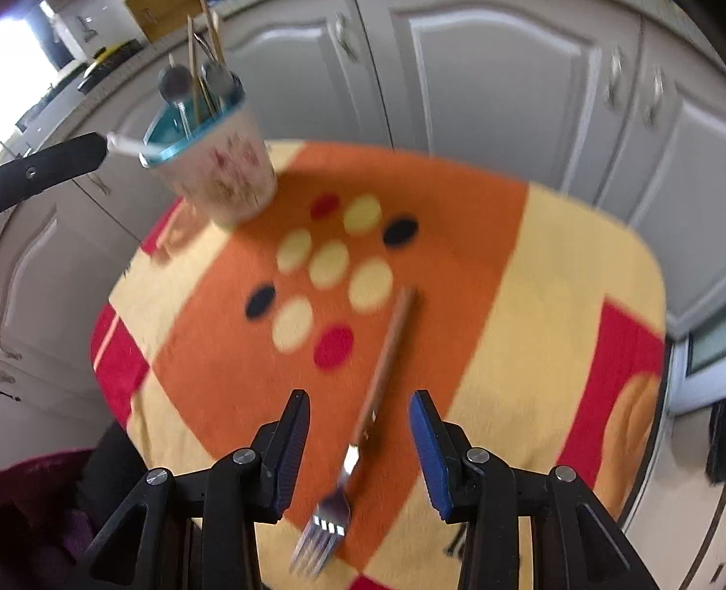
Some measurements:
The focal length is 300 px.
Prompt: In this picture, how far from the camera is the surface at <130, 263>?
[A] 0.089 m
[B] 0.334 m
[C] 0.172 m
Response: B

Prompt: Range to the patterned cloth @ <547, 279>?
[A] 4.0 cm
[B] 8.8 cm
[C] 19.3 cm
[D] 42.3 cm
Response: C

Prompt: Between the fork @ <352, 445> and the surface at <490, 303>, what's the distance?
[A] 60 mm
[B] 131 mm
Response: B

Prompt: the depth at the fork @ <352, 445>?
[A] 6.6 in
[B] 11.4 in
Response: A

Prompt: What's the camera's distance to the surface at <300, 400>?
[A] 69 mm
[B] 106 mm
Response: B

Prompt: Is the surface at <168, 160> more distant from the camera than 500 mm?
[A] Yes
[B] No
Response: B

